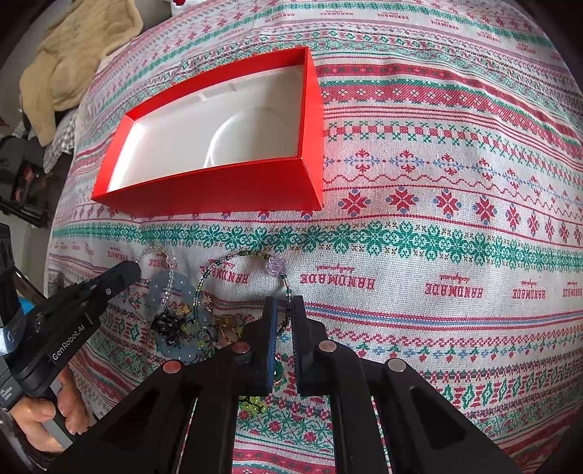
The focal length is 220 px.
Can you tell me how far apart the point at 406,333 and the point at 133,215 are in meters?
0.236

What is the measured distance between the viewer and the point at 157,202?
5.48 inches

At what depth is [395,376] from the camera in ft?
0.199

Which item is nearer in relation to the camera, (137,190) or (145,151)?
(137,190)

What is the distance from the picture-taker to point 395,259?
0.107 m

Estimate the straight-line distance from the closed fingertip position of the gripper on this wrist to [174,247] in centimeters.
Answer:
9.7

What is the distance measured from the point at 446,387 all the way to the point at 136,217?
0.287 m

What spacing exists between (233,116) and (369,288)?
0.442 feet

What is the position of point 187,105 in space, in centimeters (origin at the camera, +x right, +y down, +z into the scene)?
(-7.8, -11.2, 14.1)

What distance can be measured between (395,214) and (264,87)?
11.4 centimetres

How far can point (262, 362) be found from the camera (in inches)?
2.85

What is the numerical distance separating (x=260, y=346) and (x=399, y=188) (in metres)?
0.112

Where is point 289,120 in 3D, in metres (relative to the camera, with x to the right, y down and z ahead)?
(0.003, -0.070, 0.112)

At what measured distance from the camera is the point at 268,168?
90 millimetres

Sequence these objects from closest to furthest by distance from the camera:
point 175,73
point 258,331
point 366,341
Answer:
point 258,331, point 366,341, point 175,73

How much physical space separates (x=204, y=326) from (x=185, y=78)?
10.70 inches

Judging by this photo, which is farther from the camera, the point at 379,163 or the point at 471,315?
the point at 379,163

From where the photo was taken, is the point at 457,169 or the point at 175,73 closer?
the point at 457,169

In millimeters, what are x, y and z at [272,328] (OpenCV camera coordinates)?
(-5, 35, 92)

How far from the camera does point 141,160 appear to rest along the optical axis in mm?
150

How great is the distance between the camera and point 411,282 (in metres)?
0.107

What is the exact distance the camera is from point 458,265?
0.323 ft

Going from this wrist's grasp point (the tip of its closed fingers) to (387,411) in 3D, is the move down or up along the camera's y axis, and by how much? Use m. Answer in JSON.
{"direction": "down", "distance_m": 0.017}

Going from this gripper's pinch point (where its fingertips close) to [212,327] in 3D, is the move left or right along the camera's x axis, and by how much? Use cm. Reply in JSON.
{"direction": "left", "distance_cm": 5.0}

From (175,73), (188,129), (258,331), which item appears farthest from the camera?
(175,73)

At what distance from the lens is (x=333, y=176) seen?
0.136 metres

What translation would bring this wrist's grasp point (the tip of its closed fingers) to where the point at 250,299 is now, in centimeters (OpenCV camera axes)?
(-2.2, -0.4, 0.1)
